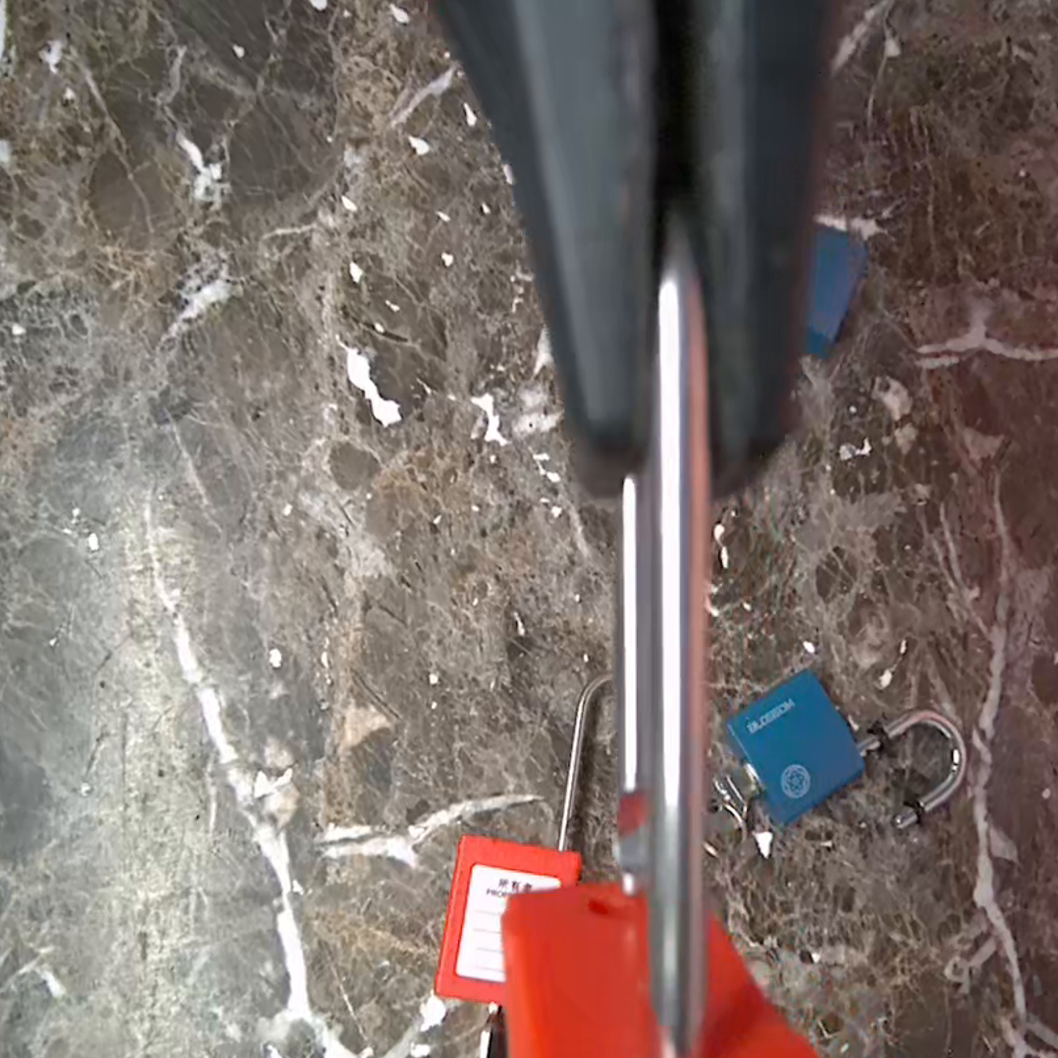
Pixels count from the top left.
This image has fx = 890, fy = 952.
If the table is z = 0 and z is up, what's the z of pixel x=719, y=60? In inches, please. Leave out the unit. 10.1
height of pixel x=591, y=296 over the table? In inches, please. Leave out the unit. 9.9
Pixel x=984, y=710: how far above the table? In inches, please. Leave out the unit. 0.0
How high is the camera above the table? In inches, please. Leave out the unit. 11.8
